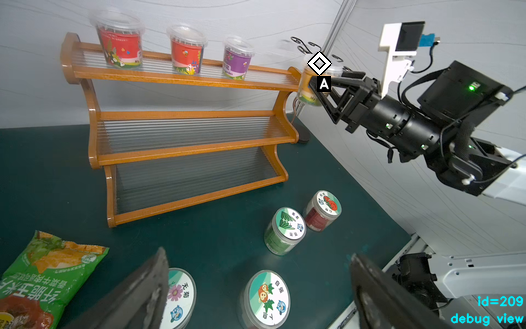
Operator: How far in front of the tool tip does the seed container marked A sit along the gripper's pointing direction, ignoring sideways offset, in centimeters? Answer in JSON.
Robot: {"estimate_cm": 26.4}
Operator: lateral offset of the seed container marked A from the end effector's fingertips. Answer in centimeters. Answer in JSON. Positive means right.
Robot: {"right_cm": 9.5}
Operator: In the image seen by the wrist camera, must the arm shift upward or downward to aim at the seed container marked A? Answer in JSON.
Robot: {"estimate": "up"}
